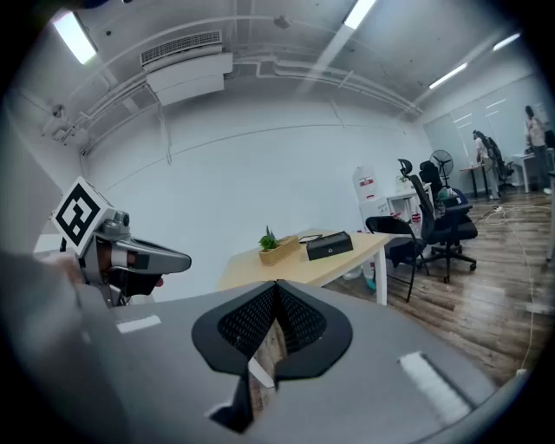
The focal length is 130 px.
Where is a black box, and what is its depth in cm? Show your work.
Position in the image: (329, 244)
Opposite edges: (307, 250), (350, 240)
Span in the image = √((350 - 307)² + (250 - 240)²) = 44 px
Real span ≈ 23.8 cm
Depth = focal length · real span / span in the image = 130 · 23.8 / 44 = 70.3 cm
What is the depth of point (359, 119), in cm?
191.7
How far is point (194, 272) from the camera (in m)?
1.274
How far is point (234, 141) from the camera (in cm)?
140.8
